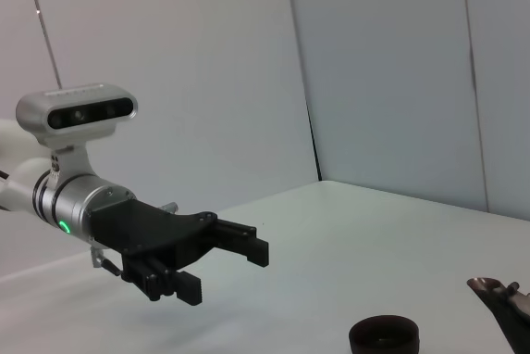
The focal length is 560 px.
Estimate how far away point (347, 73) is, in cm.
91.2
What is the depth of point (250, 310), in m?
0.566
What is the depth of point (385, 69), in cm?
82.9
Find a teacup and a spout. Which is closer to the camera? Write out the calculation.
Teacup: at (384, 346), depth ≈ 42.7 cm
Spout: at (509, 302), depth ≈ 31.7 cm
Comparison: 31.7 < 42.7
Closer to the camera: spout
